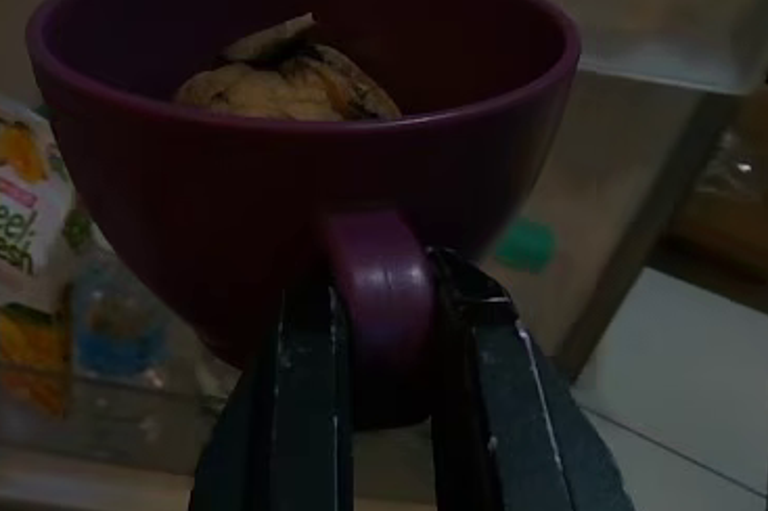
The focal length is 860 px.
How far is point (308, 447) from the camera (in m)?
0.07
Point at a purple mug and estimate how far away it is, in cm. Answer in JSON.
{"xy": [218, 208], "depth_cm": 10.9}
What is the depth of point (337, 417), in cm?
7.8
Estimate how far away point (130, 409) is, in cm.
48.1
